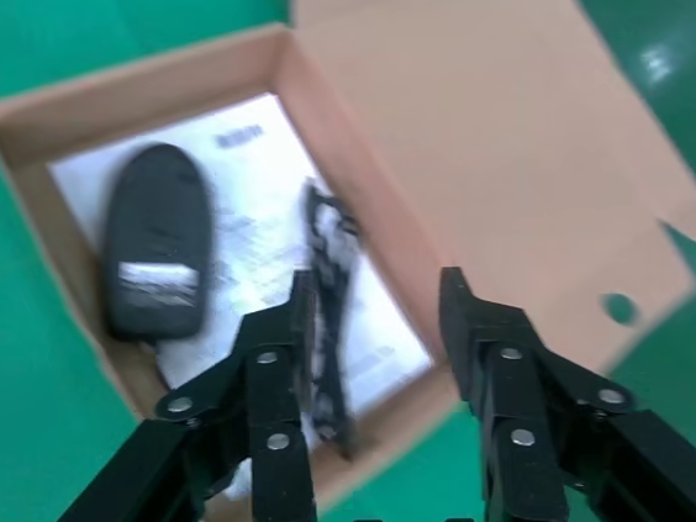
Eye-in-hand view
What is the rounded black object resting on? It is resting on the white printed paper.
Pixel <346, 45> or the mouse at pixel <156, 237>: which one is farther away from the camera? Pixel <346, 45>.
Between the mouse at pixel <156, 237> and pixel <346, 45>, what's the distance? About 17.8 cm.
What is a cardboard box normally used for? Storing or shipping items
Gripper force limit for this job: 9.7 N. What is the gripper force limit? 9.7 N
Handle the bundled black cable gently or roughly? Gently
